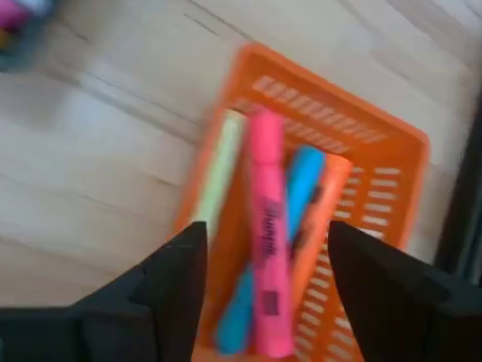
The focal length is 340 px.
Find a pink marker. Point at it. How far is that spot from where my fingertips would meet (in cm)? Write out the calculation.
Where the fingertips would meet: pixel (269, 233), depth ~ 10.9 cm
Pink marker: pixel (265, 246), depth ~ 17.2 cm
Ahead = object depth - fingertip depth = 17.2 - 10.9 = 6.3 cm
Right of the fingertips ~ 0.4 cm
Down from the fingertips ~ 1.7 cm
Distance = sqrt(ahead**2 + right**2 + down**2) = sqrt(6.3**2 + 0.4**2 + 1.7**2) = 6.5 cm
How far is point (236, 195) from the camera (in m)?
0.192
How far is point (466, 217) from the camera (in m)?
0.246
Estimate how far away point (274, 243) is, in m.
0.172
